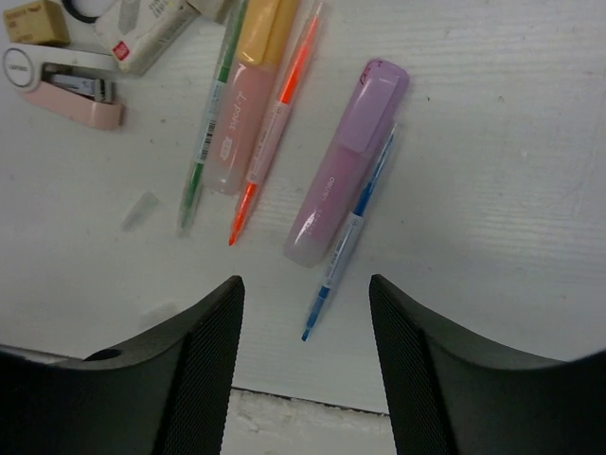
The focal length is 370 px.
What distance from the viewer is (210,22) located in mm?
204

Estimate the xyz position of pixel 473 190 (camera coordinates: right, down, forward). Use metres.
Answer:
(0.087, -0.023, 0.197)

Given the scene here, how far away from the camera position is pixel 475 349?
0.076 metres

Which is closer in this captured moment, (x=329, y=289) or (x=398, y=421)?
(x=398, y=421)

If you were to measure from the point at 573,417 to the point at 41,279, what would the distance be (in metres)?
0.345

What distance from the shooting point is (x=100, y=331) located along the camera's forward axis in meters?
0.288

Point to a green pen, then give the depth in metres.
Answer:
(205, 132), 0.215 metres

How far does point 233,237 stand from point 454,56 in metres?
0.158

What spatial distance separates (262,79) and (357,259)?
0.113 metres

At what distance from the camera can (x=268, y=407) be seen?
10.42 inches

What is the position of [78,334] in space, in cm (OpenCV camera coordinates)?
(-18.6, 8.1, 29.4)

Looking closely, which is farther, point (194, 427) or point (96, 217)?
point (96, 217)

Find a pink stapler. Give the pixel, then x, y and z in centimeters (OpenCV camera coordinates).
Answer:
[62,85], at (-14.4, -8.6, 21.4)

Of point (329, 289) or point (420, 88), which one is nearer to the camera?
point (420, 88)

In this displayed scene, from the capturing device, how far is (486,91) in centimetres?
18.3

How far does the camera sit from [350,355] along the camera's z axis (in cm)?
24.1

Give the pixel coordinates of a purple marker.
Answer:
(345, 165)

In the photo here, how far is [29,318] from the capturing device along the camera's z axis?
30.3cm

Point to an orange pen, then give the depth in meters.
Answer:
(276, 122), 0.205 meters

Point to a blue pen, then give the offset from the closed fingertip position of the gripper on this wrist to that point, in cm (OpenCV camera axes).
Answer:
(351, 237), offset (2.5, -1.5, 6.5)

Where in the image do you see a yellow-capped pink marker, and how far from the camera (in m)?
(250, 105), 0.202 m

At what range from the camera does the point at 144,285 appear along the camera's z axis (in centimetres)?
26.5

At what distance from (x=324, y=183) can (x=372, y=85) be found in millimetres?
55
